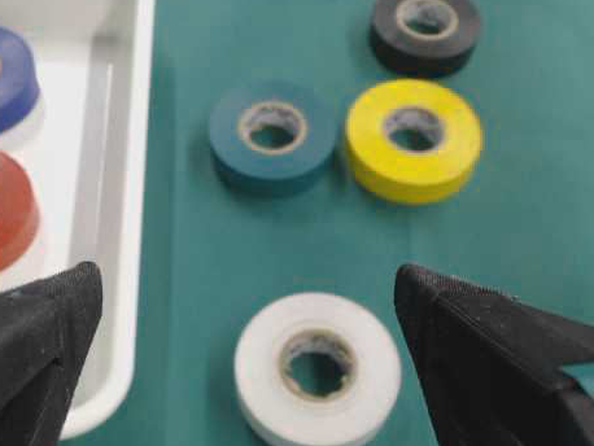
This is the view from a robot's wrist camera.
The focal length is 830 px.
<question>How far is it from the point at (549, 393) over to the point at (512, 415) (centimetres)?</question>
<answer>1.3 cm</answer>
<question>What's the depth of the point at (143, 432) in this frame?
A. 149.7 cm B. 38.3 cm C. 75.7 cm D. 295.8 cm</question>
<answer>B</answer>
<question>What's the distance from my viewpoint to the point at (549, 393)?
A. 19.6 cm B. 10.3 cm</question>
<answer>B</answer>
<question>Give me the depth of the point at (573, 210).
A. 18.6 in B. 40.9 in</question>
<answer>A</answer>
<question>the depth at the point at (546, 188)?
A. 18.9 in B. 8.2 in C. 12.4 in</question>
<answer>A</answer>
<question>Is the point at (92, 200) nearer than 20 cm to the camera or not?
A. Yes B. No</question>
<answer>B</answer>
